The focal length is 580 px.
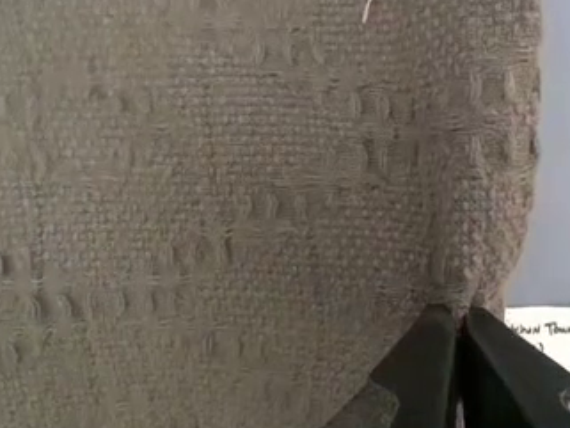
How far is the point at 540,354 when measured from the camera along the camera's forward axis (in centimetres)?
7.7

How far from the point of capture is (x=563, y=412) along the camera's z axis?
2.35 inches

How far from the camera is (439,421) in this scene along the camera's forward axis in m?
0.061

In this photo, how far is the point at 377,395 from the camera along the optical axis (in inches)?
2.73

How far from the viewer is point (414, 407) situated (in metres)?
0.064

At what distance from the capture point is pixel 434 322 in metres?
0.094

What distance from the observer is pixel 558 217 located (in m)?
0.206
